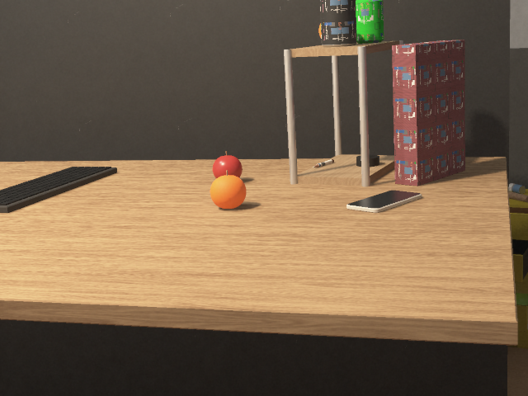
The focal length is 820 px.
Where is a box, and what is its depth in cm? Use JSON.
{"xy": [428, 110], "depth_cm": 165.7}
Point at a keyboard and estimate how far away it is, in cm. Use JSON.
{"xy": [49, 186], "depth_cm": 179.9}
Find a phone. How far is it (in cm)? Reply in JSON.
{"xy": [384, 201], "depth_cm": 149.8}
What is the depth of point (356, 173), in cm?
174.3
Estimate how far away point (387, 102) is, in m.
2.191
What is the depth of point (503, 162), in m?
1.870
